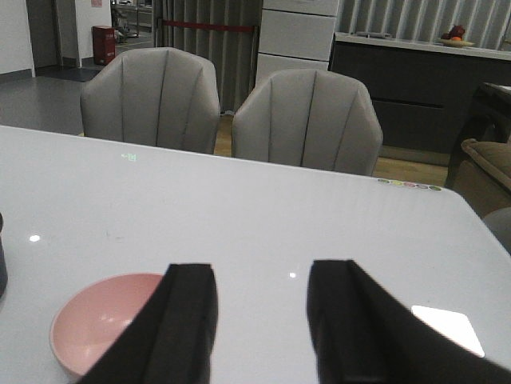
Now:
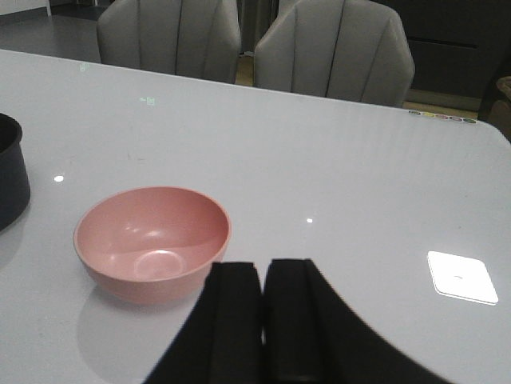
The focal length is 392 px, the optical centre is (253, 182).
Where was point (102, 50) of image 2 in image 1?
[85, 118]
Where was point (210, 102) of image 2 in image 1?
[189, 174]
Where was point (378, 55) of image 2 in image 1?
[349, 123]
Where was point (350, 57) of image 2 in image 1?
[322, 124]
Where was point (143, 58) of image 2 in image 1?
[125, 125]
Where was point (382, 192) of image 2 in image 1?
hidden
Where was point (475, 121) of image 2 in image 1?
[440, 188]
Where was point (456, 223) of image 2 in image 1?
[426, 298]
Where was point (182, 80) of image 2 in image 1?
[162, 151]
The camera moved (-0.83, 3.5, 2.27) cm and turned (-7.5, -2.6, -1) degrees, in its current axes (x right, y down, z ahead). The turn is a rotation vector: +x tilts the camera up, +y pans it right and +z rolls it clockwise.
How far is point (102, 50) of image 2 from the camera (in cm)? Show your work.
Same point in image 1: (85, 118)
Lens distortion: small
Without the rotation = (85, 118) rotated by (7.5, 2.6, 1) degrees = (102, 63)
Parallax in y = 63 - 50 = 13 px
Pixels from centre = 63 - 182 = -119 px
Depth = (focal length * move down - pixels from centre * move ahead) / parallax = (392 * 3.5 - (-119) * 2.27) / 13 = (1372 - (-270.13)) / 13 = 1642.13 / 13 = 126.3 cm
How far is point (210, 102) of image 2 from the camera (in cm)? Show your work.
Same point in image 1: (189, 174)
Lens distortion: small
Without the rotation = (189, 174) rotated by (7.5, 2.6, 1) degrees = (207, 121)
Parallax in y = 121 - 102 = 19 px
Pixels from centre = 121 - 182 = -61 px
Depth = (focal length * move down - pixels from centre * move ahead) / parallax = (392 * 3.5 - (-61) * 2.27) / 19 = (1372 - (-138.47)) / 19 = 1510.47 / 19 = 79.5 cm
